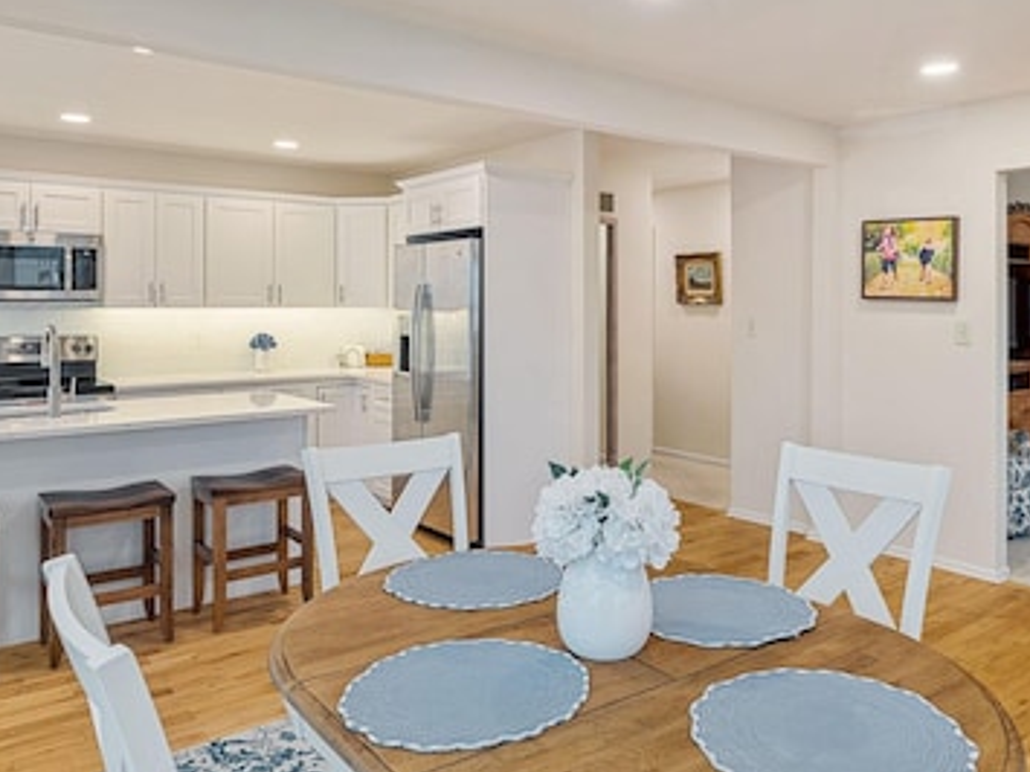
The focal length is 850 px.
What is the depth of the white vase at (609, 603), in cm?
157.1
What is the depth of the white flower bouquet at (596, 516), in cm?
156.3
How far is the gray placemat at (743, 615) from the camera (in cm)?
182.4
